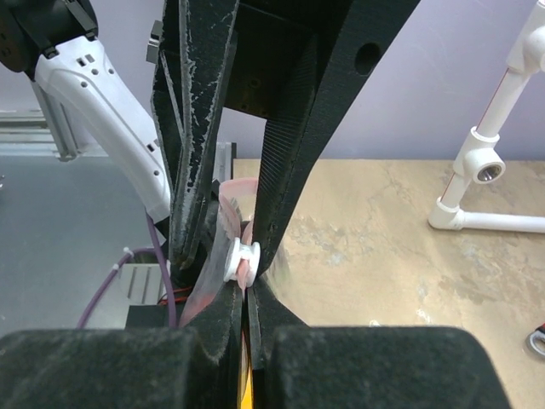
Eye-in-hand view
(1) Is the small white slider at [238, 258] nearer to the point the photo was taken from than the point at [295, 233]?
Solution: Yes.
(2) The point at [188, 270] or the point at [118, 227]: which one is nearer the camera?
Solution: The point at [188, 270].
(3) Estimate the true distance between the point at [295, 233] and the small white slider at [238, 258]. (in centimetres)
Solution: 45.5 cm.
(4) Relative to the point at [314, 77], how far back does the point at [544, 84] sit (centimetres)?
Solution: 54.4 cm.
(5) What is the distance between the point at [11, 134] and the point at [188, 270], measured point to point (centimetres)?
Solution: 52.3 cm.
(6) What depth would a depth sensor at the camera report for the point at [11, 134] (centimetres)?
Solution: 68.9 cm.
